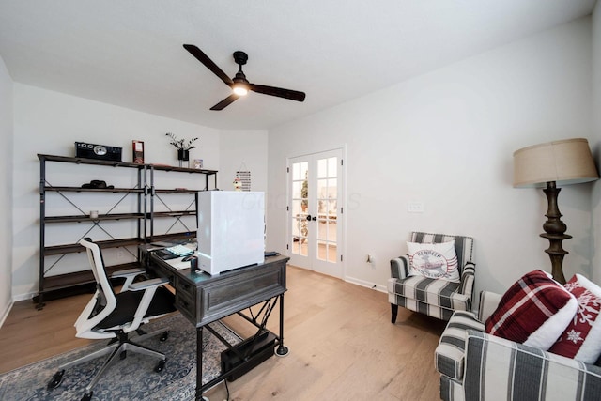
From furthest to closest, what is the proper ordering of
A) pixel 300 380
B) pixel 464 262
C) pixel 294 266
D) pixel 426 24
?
pixel 294 266, pixel 464 262, pixel 426 24, pixel 300 380

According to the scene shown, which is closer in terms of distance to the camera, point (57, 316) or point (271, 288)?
point (271, 288)

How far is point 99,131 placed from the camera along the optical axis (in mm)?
3395

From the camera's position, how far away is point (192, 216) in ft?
14.2

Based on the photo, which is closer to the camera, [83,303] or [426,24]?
[426,24]

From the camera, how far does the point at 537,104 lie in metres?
2.10

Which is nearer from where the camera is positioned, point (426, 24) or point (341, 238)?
point (426, 24)

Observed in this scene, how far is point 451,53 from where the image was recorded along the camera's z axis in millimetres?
2352

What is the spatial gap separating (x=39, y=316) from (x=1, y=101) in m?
2.27

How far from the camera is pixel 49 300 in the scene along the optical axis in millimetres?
2787

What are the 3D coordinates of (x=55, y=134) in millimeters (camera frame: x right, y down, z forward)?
(-3285, -883, 3090)

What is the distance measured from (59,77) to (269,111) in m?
2.57

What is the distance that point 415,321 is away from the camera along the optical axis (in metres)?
2.36

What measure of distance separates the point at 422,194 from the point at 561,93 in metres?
1.41

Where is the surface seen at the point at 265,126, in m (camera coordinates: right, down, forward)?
(-0.70, -1.47, 4.56)

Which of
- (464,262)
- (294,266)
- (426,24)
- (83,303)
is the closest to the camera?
(426,24)

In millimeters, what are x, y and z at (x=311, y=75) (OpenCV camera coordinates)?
(128, -1476, 2719)

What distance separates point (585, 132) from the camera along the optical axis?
1.91m

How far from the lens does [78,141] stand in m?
3.22

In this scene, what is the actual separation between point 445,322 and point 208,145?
4.66 m

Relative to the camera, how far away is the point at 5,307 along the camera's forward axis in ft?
8.06

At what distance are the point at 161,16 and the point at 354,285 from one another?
3.63 meters

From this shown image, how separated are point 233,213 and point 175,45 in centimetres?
186
